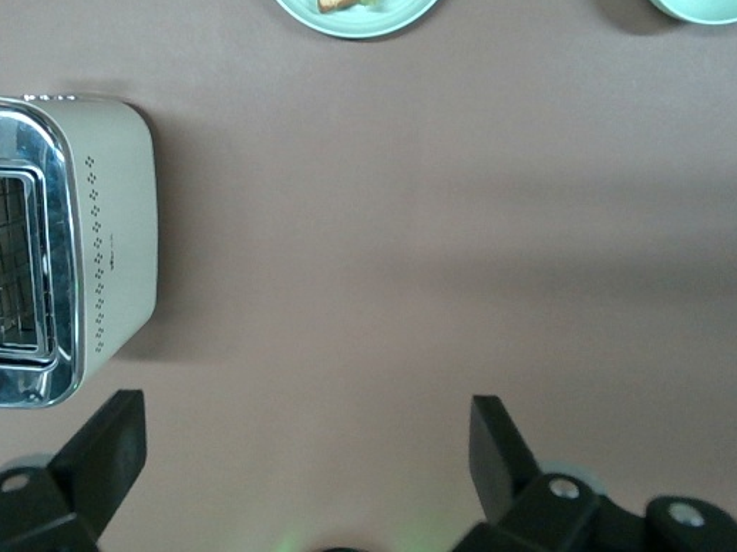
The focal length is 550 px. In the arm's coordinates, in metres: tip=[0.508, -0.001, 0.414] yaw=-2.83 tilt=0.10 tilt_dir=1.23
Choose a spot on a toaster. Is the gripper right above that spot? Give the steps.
Toaster: pixel (49, 174)
Spot straight below the gripper: (357, 208)
Error right in the picture ≈ -0.223 m
Error up in the picture ≈ 0.056 m
Picture right, in the arm's axes = (cos(yaw), sin(yaw)) = (cos(-2.83), sin(-2.83)) = (-0.952, -0.307)
Picture up, in the arm's axes = (-sin(yaw), cos(yaw)) = (0.307, -0.952)
Move = error right × picture right + error up × picture up = -0.223 × (-0.952, -0.307) + 0.056 × (0.307, -0.952) = (0.229, 0.015) m
Target = tip + move = (0.508, -0.001) + (0.229, 0.015) = (0.737, 0.014) m
Distance to move = √(0.229² + 0.015²) = 0.229 m
Lined up (within 0.02 m)? 0.229 ≥ 0.02, so no
